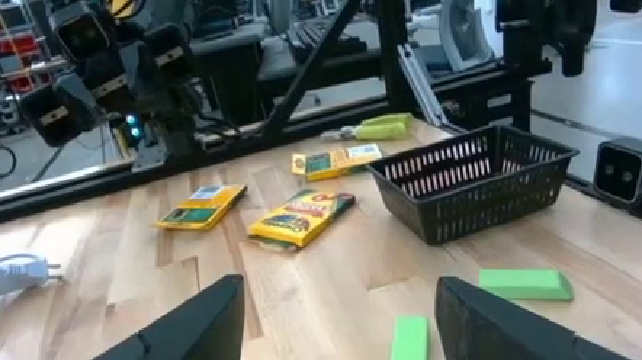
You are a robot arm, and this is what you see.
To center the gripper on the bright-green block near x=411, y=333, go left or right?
Right.

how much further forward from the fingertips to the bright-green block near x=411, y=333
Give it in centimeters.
21.4 cm.

